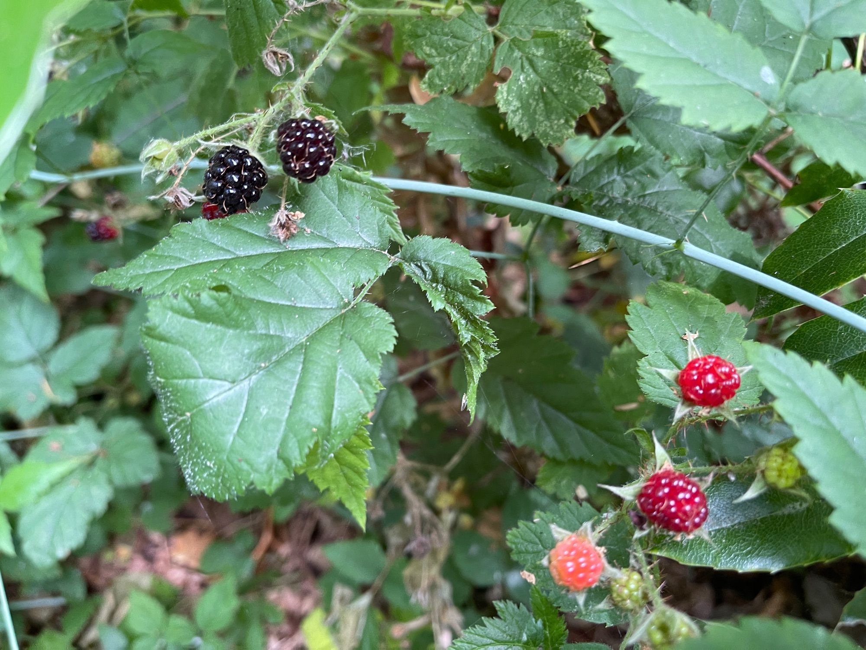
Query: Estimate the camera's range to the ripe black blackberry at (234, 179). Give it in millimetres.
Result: 147 millimetres from the camera.
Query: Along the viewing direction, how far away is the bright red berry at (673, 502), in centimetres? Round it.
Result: 13 centimetres from the camera.
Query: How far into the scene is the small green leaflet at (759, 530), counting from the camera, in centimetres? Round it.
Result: 15 centimetres or so.
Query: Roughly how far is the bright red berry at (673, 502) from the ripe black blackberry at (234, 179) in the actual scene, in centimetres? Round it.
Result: Straight line: 11 centimetres.
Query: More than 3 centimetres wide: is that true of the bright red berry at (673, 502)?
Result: no
